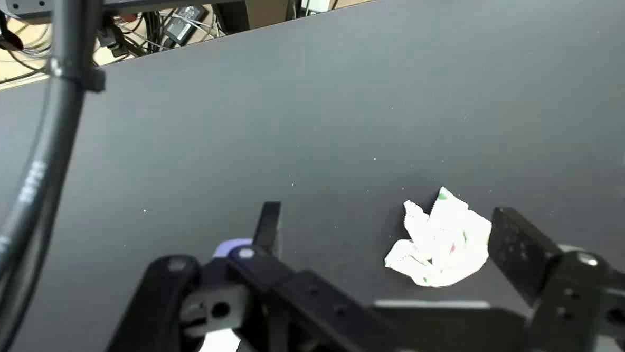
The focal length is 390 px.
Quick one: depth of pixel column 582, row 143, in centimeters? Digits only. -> 58.8
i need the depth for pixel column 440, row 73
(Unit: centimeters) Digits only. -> 55.1
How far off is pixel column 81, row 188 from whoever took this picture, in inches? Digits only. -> 19.9
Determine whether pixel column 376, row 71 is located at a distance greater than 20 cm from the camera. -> yes
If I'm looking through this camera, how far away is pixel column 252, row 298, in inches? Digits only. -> 4.3
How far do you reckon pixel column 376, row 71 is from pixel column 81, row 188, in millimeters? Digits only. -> 423
